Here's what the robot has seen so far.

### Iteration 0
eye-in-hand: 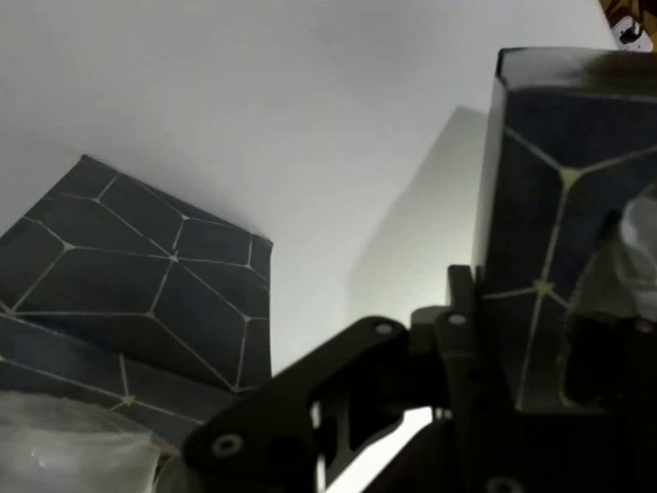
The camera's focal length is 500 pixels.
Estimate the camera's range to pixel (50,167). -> Approximately 0.277m.
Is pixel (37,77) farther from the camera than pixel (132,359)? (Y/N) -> Y.
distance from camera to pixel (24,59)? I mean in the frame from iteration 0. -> Its depth is about 0.252m.

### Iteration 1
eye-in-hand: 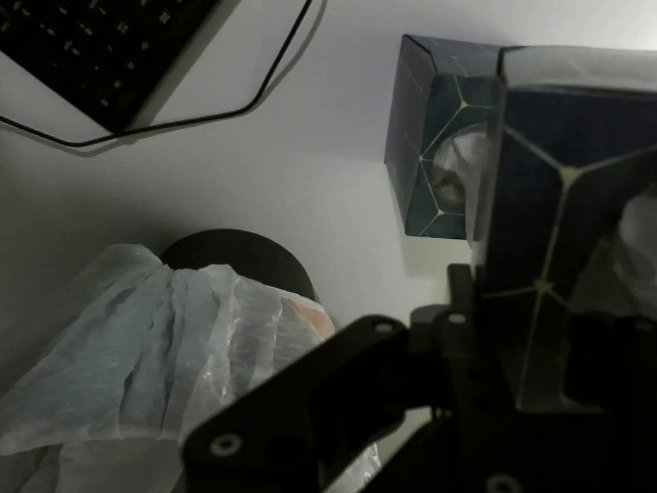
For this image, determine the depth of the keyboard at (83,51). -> The depth is 0.391m.
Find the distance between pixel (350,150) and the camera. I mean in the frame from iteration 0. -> The depth is 0.282m.
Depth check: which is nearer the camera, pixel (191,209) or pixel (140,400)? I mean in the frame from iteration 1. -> Pixel (140,400) sits closer.
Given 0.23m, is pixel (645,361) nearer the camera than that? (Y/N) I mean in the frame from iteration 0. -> Y.
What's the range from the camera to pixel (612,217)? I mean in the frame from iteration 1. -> Roughly 0.116m from the viewpoint.
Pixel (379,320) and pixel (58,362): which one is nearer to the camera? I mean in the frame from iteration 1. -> Pixel (379,320) is nearer.
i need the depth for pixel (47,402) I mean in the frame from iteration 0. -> Pixel (47,402) sits about 0.180m away.
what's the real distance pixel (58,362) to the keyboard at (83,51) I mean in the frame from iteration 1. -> They're about 0.249m apart.
